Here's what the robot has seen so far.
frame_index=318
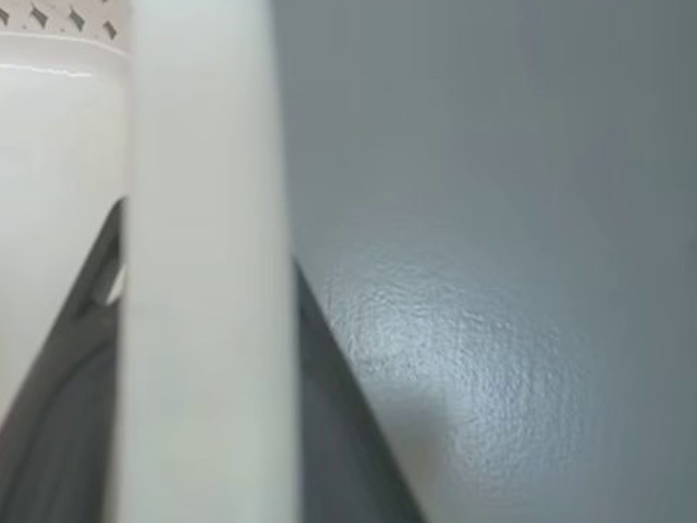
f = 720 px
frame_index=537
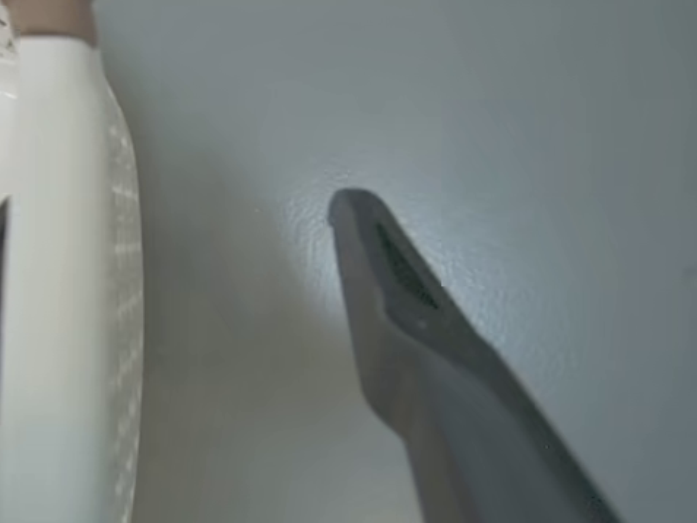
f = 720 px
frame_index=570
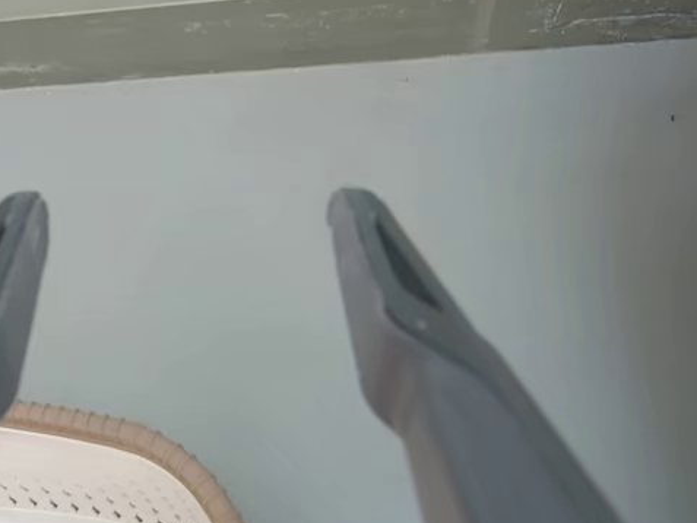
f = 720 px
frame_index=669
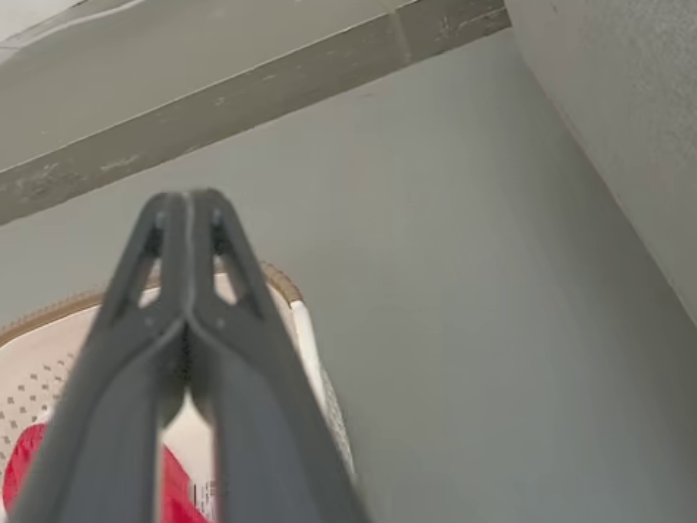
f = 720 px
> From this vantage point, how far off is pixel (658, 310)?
~53.6 cm
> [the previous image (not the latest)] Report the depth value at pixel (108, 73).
~50.4 cm
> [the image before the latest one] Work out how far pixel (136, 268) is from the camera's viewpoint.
~44.6 cm
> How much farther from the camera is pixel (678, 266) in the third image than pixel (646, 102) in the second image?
17.5 cm
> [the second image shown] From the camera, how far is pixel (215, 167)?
~25.6 cm
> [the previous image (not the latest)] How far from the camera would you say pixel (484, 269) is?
~44.6 cm
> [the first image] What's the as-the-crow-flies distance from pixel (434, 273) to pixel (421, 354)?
~2.6 cm
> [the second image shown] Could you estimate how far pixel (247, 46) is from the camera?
~25.7 cm
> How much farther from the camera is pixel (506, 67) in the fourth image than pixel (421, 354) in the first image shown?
46.5 cm
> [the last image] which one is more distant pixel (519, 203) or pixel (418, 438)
Pixel (519, 203)
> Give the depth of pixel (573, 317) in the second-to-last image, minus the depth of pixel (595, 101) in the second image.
16.5 cm
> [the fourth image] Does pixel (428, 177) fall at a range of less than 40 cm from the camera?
No
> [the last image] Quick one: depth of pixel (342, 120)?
~73.7 cm
